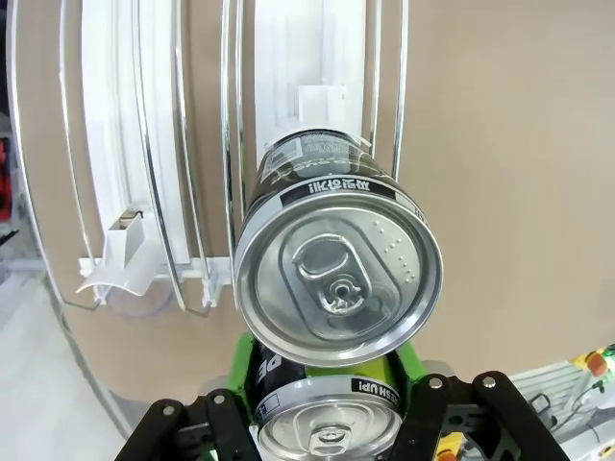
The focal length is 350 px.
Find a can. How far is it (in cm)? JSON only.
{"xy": [338, 259], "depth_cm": 8.6}
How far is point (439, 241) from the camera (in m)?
0.254
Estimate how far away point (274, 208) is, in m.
0.083
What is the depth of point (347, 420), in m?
0.101
